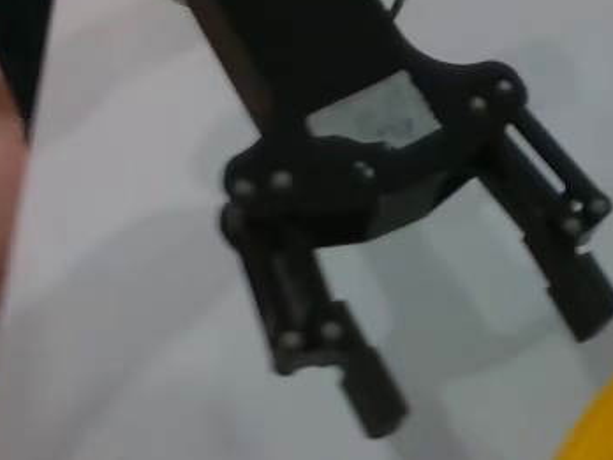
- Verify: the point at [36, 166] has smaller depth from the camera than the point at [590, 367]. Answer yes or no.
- No.
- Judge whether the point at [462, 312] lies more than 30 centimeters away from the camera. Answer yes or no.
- Yes.
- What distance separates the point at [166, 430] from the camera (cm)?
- 38.5 centimeters.
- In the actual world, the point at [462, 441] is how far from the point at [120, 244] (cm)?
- 18.2 centimeters.
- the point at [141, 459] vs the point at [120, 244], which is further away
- The point at [120, 244].
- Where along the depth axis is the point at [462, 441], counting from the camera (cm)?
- 35.9 centimeters.
